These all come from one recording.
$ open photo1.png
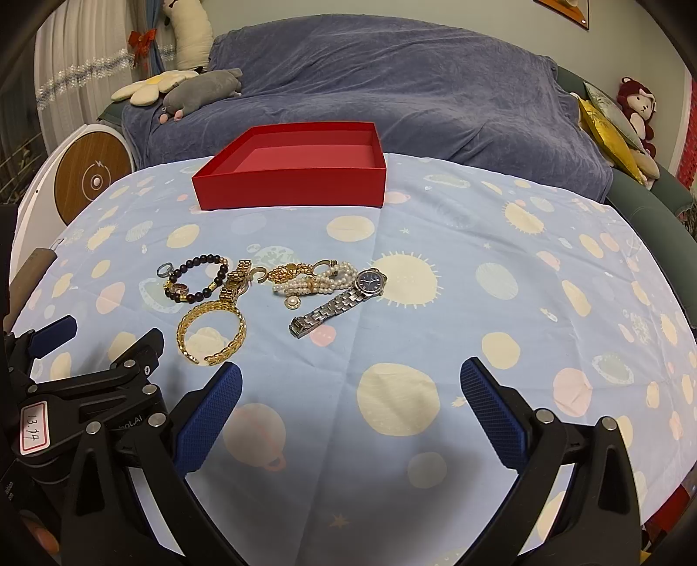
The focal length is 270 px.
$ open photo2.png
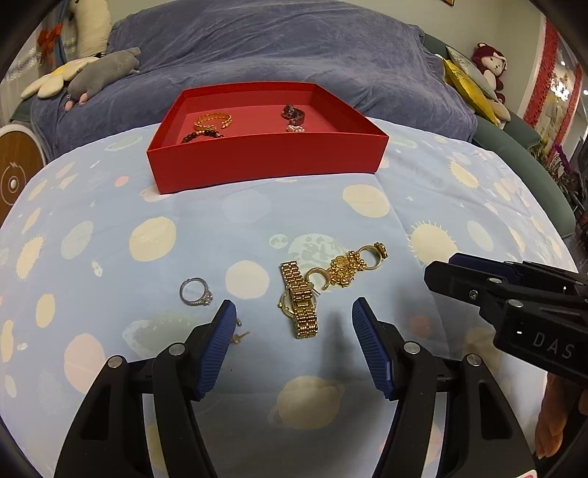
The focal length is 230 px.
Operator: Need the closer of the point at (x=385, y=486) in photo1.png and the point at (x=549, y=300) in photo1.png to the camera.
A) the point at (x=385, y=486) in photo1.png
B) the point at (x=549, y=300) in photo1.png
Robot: A)
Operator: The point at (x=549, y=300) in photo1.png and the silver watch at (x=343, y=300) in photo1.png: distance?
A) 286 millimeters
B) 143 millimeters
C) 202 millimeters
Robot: C)
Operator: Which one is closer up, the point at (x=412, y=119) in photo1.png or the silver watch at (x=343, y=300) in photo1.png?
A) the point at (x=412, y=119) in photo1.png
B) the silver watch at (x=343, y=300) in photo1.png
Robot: B)
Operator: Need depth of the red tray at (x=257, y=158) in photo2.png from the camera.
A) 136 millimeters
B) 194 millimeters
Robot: B)
